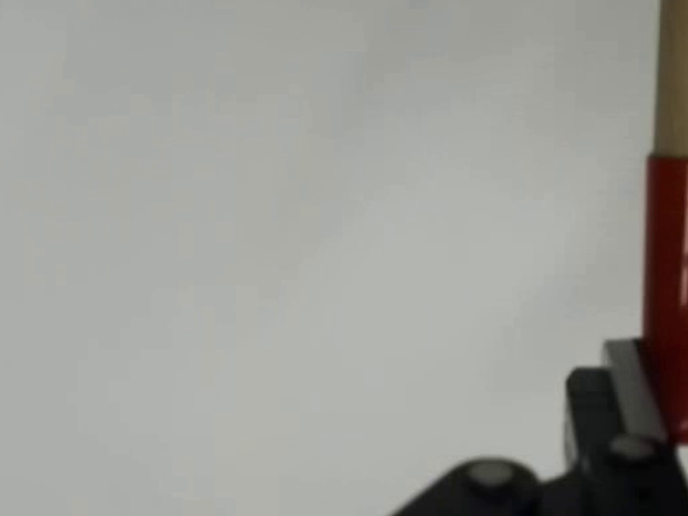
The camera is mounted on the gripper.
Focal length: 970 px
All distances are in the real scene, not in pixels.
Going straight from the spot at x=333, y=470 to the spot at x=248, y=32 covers 13.3 centimeters.
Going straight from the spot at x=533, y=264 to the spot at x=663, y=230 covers 10.0 centimeters.
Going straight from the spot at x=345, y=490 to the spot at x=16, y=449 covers 11.9 centimeters.
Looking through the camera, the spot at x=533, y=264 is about 25.3 centimeters away.
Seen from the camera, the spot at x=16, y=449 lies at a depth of 35.1 centimeters.
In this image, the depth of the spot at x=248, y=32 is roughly 26.1 centimeters.
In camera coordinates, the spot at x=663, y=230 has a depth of 15.3 centimeters.
